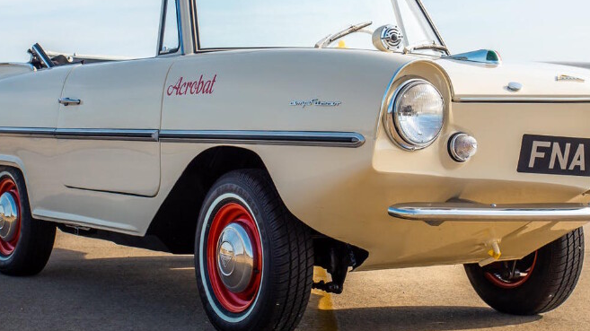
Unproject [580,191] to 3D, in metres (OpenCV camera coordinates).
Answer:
(1.11, 0.10, 3.89)

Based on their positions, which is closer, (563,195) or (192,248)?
(563,195)

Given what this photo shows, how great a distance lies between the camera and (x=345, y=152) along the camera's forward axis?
365cm

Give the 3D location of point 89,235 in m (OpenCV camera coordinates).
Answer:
(-1.16, 0.40, 5.65)

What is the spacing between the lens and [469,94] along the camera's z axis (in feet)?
12.1

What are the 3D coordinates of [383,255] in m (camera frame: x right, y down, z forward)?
(0.36, 0.36, 4.05)

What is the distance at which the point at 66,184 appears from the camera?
5548 millimetres

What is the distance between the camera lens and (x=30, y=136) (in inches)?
233

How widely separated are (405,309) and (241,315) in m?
1.30

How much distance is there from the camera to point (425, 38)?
5671 mm

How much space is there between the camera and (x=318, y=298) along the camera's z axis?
5.54 meters

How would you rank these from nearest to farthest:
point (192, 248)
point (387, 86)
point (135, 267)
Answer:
point (387, 86), point (192, 248), point (135, 267)

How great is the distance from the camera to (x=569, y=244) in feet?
15.8

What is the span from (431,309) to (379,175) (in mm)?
1872

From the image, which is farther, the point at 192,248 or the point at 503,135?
the point at 192,248

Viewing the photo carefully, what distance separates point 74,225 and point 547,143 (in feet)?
9.36

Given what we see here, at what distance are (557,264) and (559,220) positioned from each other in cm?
110

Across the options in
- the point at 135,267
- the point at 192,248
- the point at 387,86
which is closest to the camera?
the point at 387,86

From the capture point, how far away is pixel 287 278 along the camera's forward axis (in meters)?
3.98

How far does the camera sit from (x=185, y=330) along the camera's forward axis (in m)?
4.59

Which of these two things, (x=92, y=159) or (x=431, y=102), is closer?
(x=431, y=102)

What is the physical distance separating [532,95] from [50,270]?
3.85 meters

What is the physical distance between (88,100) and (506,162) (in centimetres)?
248
